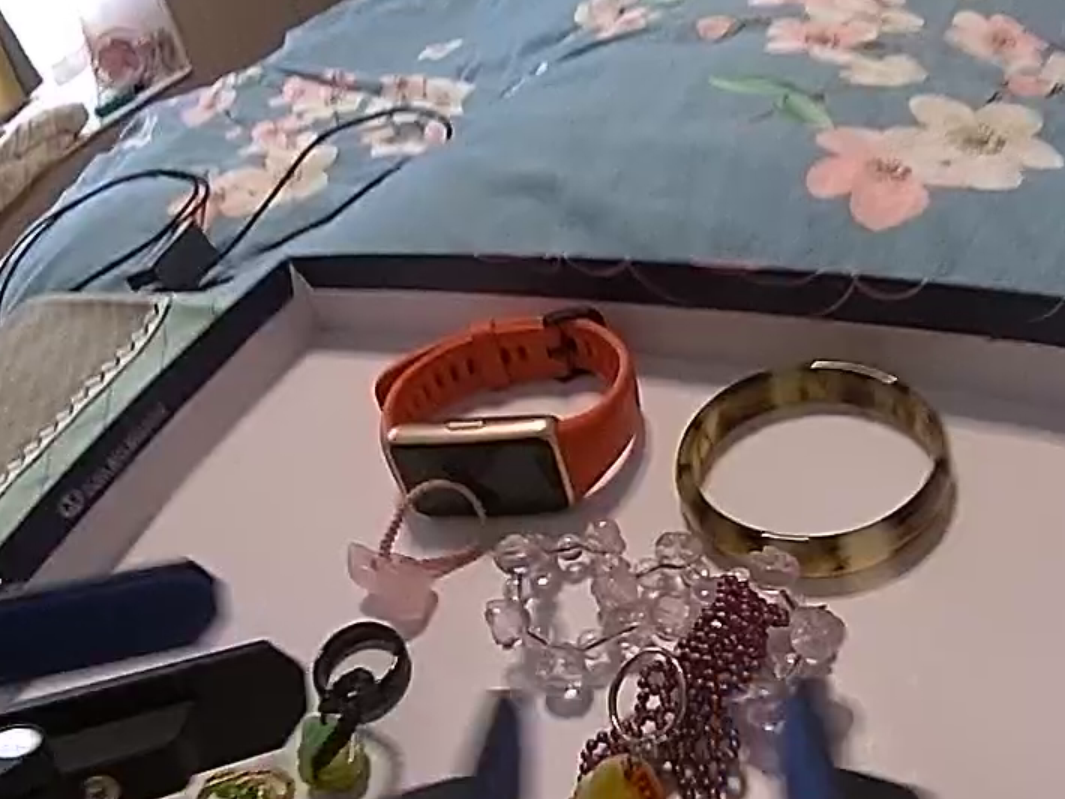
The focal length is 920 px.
Input: Can you tell how far the orange watch is from the camera (centimetres)? A rough figure will do.
Output: 21
Input: Do you know how wide the orange watch is (centimetres)? A rough figure will do.
Output: 6
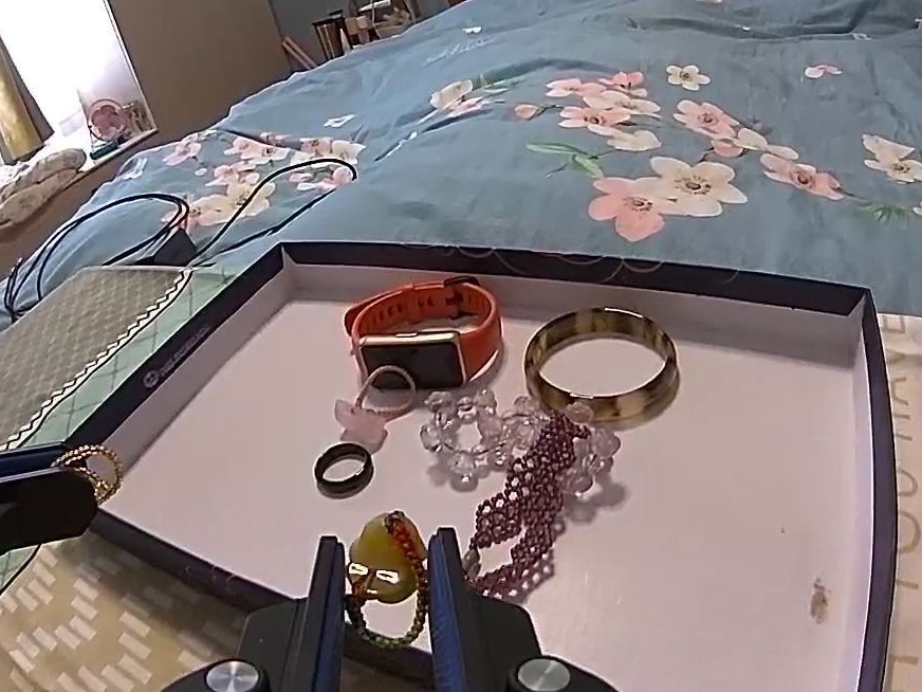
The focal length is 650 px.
Input: Can you tell how far the tray is from the camera (centimetres)? A rough figure will do.
Output: 17
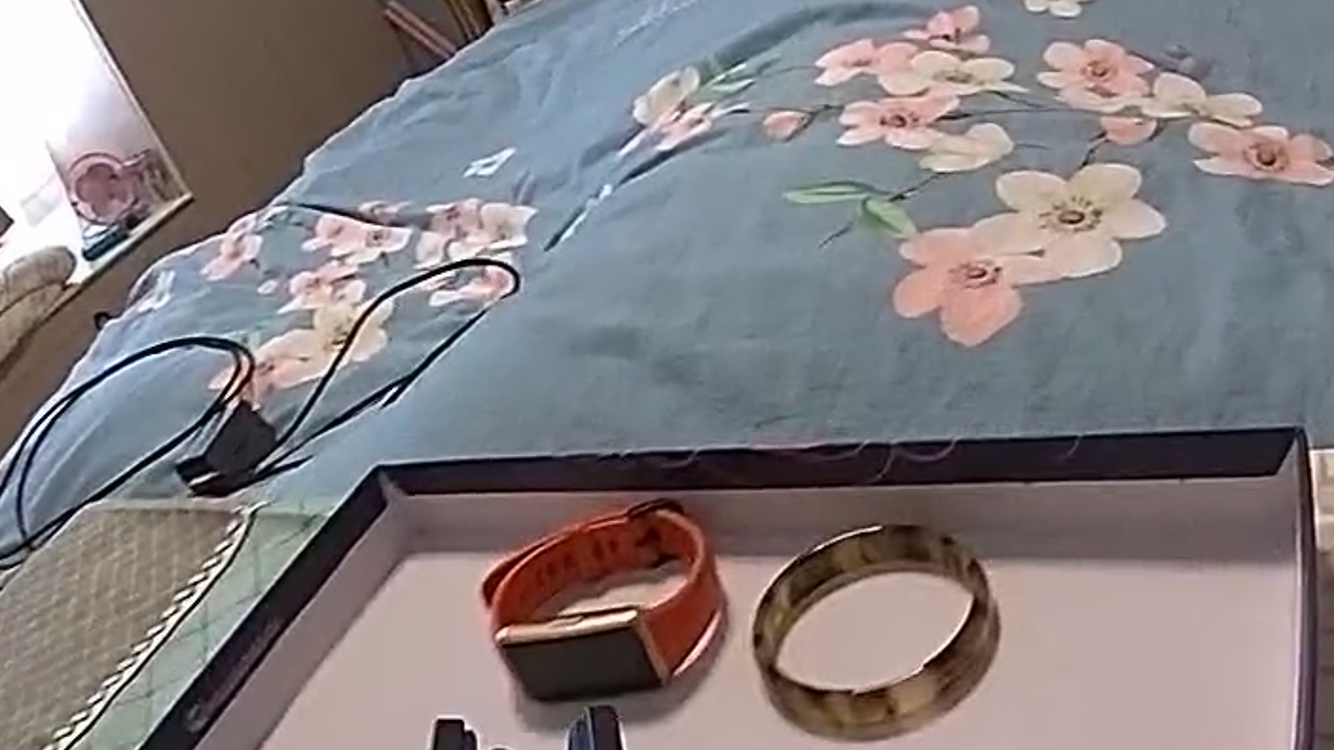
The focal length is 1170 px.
Input: Can you tell how far the orange watch is from the camera (centimetres)? A rough figure will do.
Output: 30
